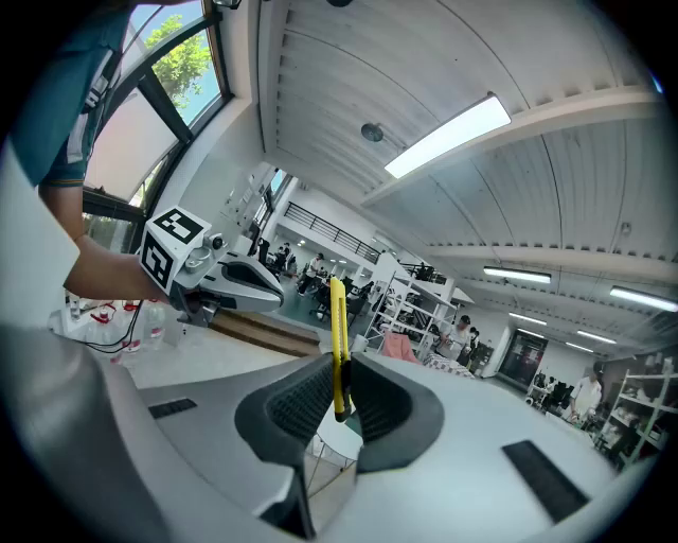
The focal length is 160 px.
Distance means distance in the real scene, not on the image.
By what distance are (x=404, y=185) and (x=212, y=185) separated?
100.99 inches

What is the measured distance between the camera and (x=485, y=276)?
3939mm

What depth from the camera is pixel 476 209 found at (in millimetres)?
2100

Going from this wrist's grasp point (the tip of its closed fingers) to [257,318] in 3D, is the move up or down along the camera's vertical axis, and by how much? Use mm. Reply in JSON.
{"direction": "down", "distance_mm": 759}

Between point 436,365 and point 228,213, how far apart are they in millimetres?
4181

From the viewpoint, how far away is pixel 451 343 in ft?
10.224

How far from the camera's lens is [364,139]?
1.945m

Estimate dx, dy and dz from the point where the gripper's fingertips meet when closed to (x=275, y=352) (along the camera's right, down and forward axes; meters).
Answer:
(-1.038, 1.212, 2.184)

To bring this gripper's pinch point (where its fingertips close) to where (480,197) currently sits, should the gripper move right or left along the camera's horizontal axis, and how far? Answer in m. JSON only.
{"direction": "right", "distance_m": 2.124}

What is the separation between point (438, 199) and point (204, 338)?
4.190 meters

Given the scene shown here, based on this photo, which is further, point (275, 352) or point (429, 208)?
point (429, 208)

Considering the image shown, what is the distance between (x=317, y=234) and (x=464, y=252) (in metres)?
6.268

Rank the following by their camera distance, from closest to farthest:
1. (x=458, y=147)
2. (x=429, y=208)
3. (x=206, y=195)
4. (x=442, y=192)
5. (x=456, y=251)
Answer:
(x=458, y=147), (x=206, y=195), (x=442, y=192), (x=429, y=208), (x=456, y=251)

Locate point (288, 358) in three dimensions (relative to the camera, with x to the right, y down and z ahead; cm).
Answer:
(-84.2, 136.5, 230.1)

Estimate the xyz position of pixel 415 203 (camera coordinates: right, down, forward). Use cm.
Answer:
(145.9, -138.1, 283.6)

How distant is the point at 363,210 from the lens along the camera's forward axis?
3616mm

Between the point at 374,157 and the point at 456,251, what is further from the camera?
the point at 456,251

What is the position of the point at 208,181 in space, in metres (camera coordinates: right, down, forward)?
(-1.525, -1.044, 1.362)

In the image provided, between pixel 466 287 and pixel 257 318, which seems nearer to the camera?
pixel 257 318

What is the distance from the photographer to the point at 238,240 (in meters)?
2.456

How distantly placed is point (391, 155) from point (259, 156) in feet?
8.445

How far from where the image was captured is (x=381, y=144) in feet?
6.271

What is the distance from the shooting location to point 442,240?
3601 millimetres

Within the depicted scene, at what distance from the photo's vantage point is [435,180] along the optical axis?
6.762ft

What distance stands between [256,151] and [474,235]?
4.678 m

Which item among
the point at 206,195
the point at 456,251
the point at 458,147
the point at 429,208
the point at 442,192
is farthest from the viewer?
the point at 456,251

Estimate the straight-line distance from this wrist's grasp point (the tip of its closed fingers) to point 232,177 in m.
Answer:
2.146
